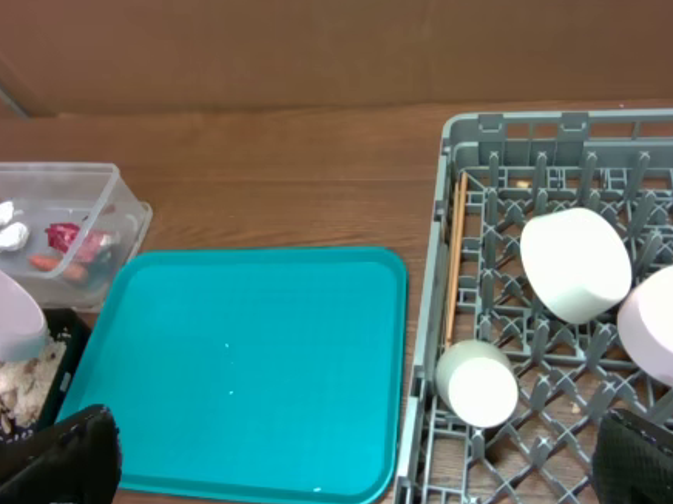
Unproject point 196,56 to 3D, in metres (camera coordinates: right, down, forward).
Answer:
(-0.224, -0.316, 0.811)

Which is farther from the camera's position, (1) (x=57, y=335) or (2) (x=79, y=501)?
(1) (x=57, y=335)

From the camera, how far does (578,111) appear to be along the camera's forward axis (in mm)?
560

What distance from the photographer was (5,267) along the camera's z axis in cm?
79.7

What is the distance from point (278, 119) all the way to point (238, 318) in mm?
372

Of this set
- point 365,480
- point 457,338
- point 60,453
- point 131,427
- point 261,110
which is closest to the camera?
point 60,453

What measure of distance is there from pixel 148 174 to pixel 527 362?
0.661 meters

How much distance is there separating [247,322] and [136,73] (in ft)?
1.721

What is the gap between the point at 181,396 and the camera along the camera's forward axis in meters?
0.601

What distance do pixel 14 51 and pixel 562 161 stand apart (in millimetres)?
939

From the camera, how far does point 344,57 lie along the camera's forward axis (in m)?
0.747

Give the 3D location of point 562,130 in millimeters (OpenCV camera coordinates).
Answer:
(268, -145, 581)

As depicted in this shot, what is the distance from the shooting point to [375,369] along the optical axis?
561 mm

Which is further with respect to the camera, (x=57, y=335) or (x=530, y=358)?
(x=57, y=335)

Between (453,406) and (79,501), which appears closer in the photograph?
(79,501)

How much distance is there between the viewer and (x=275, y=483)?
0.521 m

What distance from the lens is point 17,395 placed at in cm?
65.5

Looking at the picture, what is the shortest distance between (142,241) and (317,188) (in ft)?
0.907

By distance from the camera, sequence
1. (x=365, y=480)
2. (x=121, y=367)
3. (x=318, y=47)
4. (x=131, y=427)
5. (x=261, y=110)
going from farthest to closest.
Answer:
(x=261, y=110) > (x=318, y=47) > (x=121, y=367) > (x=131, y=427) > (x=365, y=480)

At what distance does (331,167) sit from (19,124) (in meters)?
0.717

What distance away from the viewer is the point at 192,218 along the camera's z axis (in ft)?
2.521

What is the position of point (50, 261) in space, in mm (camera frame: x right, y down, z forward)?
(-429, 14, 765)

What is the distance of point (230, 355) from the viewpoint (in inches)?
24.28
